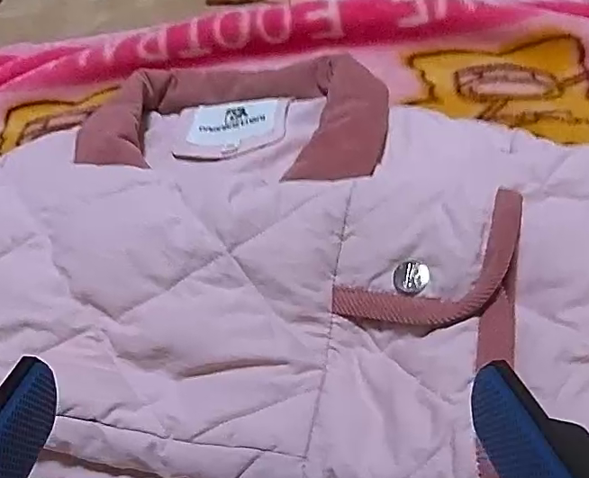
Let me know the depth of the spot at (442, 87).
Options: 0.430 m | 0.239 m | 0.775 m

0.430 m

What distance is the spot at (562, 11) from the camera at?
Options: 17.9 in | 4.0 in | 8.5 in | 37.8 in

17.9 in

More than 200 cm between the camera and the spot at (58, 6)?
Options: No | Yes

No

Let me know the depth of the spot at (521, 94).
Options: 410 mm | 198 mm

410 mm

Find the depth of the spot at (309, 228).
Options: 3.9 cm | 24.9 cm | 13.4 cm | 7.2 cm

24.9 cm

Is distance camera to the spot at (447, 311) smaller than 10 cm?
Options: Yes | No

No

